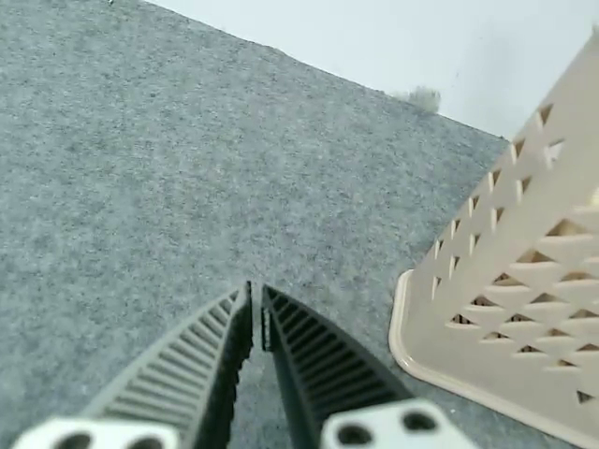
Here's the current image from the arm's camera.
Camera distance of pixel x=182, y=202?
[A] 26.1 cm [B] 37.1 cm [C] 18.3 cm [D] 52.8 cm
[A] 26.1 cm
What's the depth to pixel x=438, y=391?
[A] 22.3 cm [B] 12.1 cm
[A] 22.3 cm
How far away from the viewer does pixel x=39, y=179 sit?
[A] 24.5 cm [B] 17.1 cm
[A] 24.5 cm
Find the real distance, not the image one, between pixel x=438, y=391 and pixel x=577, y=201.
[A] 12.8 cm [B] 6.4 cm
[A] 12.8 cm
Measure how far pixel x=182, y=202 and pixel x=39, y=179 are from each other.
[A] 3.9 cm [B] 8.1 cm
[B] 8.1 cm
Pixel x=402, y=321 and pixel x=413, y=188: which one is nearer to the camera?
[A] pixel x=413, y=188 [B] pixel x=402, y=321
[B] pixel x=402, y=321
